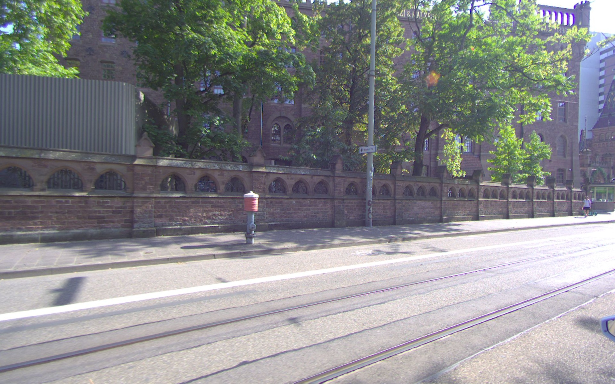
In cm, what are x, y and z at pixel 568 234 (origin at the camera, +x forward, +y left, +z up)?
(1310, -1074, -160)

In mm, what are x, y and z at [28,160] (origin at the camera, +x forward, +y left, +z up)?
(7486, 6694, 776)

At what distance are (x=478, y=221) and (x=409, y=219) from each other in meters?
4.08

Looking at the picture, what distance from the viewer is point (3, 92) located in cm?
931

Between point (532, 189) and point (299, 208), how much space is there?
19948 mm

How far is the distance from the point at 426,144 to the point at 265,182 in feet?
92.7

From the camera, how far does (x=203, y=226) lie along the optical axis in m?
9.85

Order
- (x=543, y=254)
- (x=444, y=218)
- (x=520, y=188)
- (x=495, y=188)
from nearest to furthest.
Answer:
(x=543, y=254), (x=444, y=218), (x=495, y=188), (x=520, y=188)

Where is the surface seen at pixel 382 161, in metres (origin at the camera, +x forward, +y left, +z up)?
(20.03, -4.61, 2.00)

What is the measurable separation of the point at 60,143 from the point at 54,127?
1.60 ft

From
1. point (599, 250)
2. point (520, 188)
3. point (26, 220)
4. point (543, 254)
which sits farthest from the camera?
point (520, 188)

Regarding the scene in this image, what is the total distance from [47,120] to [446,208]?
17.3 meters

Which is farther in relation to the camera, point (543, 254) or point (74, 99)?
point (74, 99)

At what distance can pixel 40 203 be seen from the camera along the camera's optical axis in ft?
25.0

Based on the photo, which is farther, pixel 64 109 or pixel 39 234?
pixel 64 109

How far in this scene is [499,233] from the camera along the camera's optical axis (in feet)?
43.2

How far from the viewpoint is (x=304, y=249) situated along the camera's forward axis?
855 cm

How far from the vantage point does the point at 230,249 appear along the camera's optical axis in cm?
769

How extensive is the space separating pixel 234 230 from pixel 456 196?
12856mm

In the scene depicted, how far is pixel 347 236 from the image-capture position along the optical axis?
10346mm

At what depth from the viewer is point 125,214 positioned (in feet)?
28.4

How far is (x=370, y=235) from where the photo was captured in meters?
10.7

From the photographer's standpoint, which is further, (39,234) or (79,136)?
(79,136)
